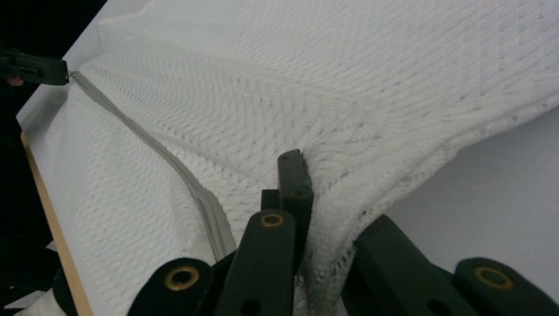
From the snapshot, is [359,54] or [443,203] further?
[359,54]

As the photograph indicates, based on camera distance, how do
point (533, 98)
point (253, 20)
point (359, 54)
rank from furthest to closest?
point (253, 20) → point (359, 54) → point (533, 98)

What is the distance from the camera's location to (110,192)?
21.7cm

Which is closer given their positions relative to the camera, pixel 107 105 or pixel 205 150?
pixel 205 150

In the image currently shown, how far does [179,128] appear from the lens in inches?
7.98

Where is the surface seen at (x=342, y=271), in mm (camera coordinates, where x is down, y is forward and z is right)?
(28, 72, 16)

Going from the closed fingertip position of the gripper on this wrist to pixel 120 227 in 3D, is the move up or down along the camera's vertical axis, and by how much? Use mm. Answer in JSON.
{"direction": "down", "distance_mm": 39}

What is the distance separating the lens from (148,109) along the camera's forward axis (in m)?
0.235

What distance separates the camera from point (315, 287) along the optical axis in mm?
77

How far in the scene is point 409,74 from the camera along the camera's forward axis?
0.137 meters

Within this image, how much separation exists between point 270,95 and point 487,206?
120mm

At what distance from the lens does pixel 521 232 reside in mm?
105

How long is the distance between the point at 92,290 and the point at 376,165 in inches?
7.75

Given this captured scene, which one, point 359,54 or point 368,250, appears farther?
point 359,54

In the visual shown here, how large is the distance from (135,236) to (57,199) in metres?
0.127

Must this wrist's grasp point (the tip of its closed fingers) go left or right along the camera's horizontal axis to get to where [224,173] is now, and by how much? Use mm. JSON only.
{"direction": "left", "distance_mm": 40}

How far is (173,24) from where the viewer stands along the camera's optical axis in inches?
11.30

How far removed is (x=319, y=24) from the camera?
19.0cm

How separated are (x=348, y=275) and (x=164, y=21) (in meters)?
0.318

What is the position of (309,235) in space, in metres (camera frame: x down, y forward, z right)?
(0.023, 0.086, 0.009)

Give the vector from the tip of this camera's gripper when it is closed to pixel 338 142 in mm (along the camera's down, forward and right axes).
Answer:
(-15, 6, 16)

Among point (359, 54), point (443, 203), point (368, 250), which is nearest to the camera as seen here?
point (368, 250)

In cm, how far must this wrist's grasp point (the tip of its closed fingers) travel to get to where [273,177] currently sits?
2.6

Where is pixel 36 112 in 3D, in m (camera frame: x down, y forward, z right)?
(-0.061, 0.375, -0.320)

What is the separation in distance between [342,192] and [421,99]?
6.7 centimetres

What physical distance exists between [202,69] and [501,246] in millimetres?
206

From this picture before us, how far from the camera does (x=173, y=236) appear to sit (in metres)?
0.170
